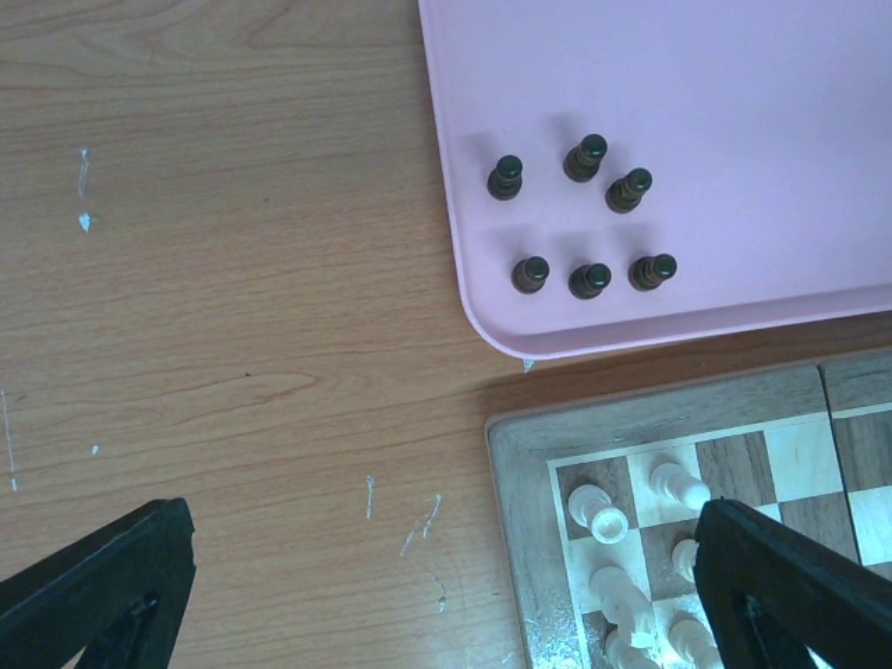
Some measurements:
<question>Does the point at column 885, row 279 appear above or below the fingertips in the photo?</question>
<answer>above</answer>
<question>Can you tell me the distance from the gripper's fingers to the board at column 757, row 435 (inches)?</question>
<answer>~7.3 in</answer>
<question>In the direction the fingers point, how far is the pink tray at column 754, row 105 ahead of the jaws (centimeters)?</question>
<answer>~20.8 cm</answer>
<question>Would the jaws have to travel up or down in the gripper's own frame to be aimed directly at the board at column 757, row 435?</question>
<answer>down</answer>
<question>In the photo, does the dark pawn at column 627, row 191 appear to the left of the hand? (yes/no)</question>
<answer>no</answer>
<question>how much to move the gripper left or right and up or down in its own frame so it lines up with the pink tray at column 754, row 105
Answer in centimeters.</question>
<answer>14.7 cm to the right, 6.4 cm up</answer>
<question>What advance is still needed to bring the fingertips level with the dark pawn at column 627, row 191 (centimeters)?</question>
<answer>~16.9 cm</answer>
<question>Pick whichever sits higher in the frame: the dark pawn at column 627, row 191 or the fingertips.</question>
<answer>the dark pawn at column 627, row 191</answer>
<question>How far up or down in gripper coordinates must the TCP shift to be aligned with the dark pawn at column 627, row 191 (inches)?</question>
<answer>1.2 in up</answer>
